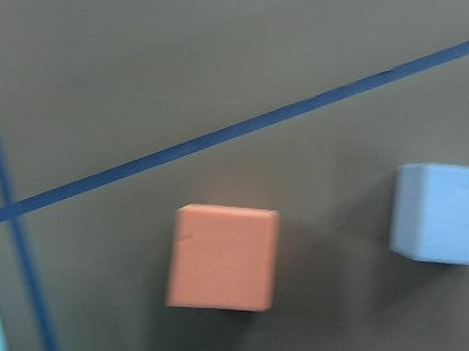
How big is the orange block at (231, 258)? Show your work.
Physical size ≈ 6.6 cm
Opposite edges: (172, 254), (274, 262)
Apparent size = √((274 − 172)² + (262 − 254)²) = 102 px
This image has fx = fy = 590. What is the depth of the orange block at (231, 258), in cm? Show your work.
Distance from the camera = focal length × physical size ÷ apparent size = 590 × 6.6 ÷ 102 = 38.2 cm
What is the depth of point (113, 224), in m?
0.44
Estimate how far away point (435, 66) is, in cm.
45.5
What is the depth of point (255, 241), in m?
0.38
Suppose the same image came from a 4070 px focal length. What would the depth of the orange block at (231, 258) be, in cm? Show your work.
Distance from the camera = focal length × physical size ÷ apparent size = 4070 × 6.6 ÷ 102 = 263.4 cm
